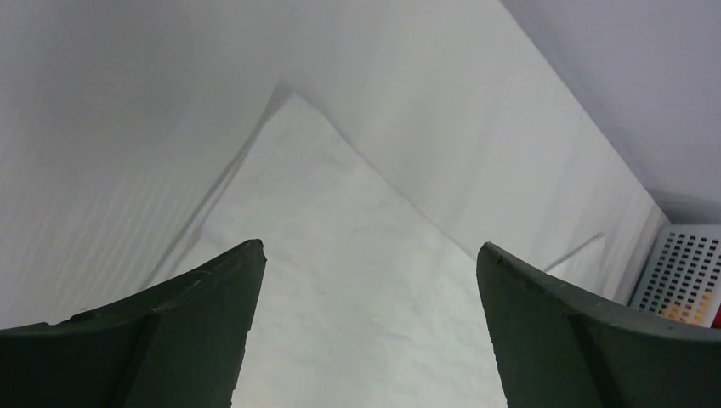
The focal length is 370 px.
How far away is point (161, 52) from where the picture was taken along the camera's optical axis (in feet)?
0.582

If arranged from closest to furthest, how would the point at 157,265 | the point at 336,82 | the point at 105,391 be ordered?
the point at 105,391
the point at 157,265
the point at 336,82

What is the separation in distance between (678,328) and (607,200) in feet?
1.597

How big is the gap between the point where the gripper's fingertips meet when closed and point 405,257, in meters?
0.152

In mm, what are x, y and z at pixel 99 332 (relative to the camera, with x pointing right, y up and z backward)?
(-45, -22, -61)

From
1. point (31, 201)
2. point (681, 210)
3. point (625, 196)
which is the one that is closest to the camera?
point (31, 201)

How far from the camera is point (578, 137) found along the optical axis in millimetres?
404

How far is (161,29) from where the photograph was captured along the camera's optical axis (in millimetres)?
175

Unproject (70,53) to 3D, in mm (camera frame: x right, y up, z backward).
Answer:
(-130, 66, -159)

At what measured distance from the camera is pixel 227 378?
0.114 metres

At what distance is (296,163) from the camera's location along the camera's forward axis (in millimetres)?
228

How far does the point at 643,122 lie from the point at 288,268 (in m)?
0.404

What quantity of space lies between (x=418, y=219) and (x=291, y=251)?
0.357 feet

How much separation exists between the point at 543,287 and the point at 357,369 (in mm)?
235

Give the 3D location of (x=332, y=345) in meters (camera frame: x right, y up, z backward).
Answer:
(-0.025, -0.106, -0.275)

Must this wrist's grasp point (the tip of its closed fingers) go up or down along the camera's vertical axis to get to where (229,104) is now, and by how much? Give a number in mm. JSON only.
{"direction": "up", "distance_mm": 74}

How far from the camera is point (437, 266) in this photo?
0.321 metres

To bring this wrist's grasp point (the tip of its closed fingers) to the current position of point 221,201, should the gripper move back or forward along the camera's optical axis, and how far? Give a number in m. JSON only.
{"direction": "forward", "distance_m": 0.059}

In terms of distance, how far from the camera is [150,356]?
0.074 metres

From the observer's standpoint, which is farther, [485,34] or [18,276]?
[485,34]

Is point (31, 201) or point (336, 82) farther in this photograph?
point (336, 82)

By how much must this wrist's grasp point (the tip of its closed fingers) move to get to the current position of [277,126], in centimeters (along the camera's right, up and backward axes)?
(-5.3, 6.5, -6.7)

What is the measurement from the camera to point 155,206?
190 mm

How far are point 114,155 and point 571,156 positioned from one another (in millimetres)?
419

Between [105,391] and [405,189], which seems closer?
[105,391]

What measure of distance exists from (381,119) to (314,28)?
0.073 m

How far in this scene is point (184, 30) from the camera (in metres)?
0.181
